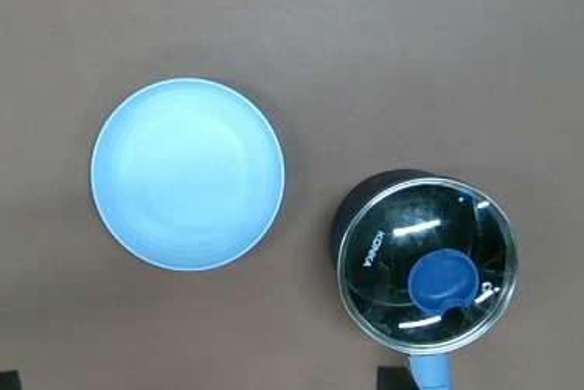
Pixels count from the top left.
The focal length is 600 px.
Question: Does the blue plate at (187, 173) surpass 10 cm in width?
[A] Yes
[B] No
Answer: A

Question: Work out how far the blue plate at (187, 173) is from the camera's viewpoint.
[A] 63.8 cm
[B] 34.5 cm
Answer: A

